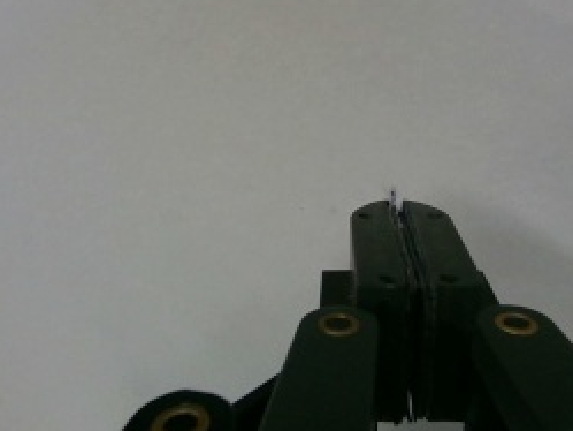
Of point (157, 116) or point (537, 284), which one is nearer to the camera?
point (537, 284)

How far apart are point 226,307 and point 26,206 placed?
0.303 feet

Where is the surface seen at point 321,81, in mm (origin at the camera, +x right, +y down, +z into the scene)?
(11, -43, 159)

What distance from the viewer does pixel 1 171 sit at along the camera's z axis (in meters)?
0.199

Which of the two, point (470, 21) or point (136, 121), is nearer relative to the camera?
point (470, 21)

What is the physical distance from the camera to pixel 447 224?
0.092 meters

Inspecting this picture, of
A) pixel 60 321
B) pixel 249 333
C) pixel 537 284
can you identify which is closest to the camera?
pixel 537 284

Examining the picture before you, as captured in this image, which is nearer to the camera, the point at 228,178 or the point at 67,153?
the point at 228,178

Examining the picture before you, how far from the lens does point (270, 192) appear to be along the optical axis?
0.146 meters

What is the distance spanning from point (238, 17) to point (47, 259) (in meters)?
0.107

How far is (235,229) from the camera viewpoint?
5.69 inches

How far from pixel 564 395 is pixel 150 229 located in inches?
5.01

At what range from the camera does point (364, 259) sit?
0.273 ft

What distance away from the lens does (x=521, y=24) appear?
0.139 m

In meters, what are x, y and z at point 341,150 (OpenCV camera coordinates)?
(0.016, -0.019, 0.143)

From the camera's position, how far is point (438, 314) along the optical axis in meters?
0.073

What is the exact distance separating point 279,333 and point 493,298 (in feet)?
0.204

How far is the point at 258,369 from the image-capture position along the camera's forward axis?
120mm

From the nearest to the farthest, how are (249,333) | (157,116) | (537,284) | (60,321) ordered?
1. (537,284)
2. (249,333)
3. (60,321)
4. (157,116)

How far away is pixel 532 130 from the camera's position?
0.402 feet

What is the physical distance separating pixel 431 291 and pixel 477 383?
0.048 feet

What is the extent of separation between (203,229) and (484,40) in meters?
0.100

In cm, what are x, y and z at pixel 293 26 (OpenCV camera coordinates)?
(0.3, -6.7, 17.7)
